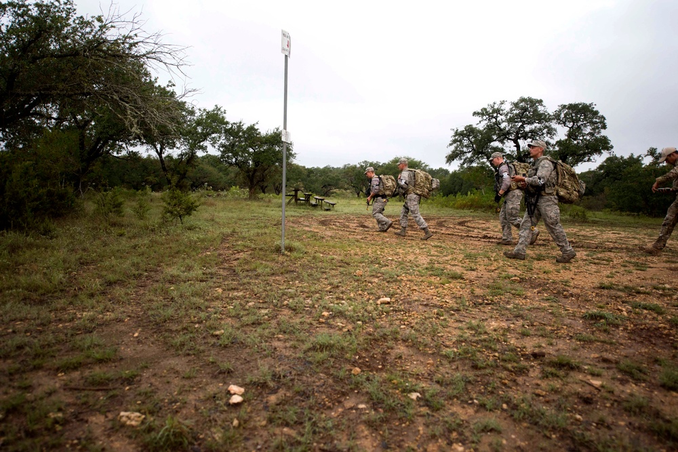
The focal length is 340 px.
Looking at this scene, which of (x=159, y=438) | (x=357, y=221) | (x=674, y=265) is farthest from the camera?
(x=357, y=221)

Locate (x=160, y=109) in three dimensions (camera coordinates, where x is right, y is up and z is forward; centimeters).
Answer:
(-424, 277, 804)

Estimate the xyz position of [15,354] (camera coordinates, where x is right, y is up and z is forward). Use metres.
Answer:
(-2.52, -1.00, 2.63)

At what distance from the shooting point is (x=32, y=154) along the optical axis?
329 inches

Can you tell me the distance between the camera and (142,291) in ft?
13.9

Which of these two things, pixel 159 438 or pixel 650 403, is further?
pixel 650 403

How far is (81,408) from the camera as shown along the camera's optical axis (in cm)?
208

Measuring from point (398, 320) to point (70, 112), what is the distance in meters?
10.7

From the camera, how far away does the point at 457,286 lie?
15.5ft

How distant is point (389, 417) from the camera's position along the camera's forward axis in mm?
2125

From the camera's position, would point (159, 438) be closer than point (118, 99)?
Yes

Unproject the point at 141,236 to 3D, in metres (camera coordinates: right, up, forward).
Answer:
(-4.30, -0.22, 7.36)

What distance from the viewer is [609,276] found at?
5.23 metres

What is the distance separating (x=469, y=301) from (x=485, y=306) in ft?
0.66

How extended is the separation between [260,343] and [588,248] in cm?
801

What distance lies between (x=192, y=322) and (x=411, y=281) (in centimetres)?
296

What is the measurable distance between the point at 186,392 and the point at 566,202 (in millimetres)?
6858

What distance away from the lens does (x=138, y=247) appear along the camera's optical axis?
6.30 metres

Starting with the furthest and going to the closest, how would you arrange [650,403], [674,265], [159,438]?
[674,265], [650,403], [159,438]

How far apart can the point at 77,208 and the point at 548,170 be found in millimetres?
10935

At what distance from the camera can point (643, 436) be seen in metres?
1.92

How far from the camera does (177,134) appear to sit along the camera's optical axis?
8.55 m

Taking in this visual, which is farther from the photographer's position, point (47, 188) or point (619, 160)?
point (619, 160)
